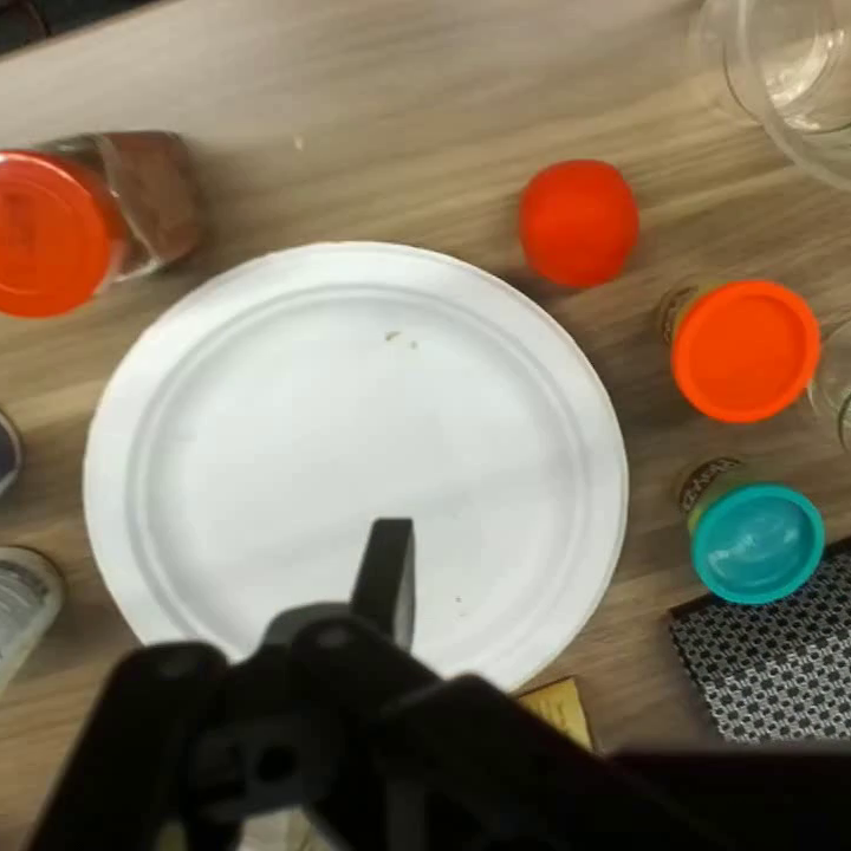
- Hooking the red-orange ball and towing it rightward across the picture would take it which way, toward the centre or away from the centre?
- Away from the centre
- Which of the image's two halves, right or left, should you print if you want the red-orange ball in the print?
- Right
